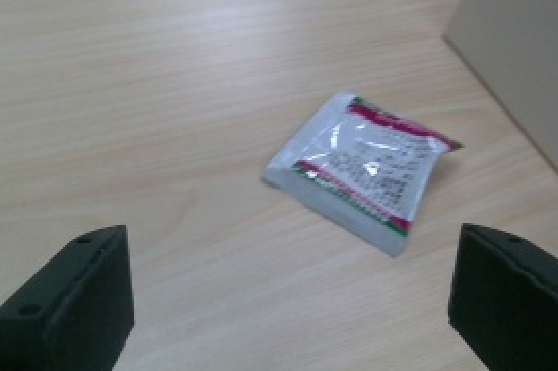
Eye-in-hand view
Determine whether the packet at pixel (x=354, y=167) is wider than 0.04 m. Yes.
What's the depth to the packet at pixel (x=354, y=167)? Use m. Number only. 0.204
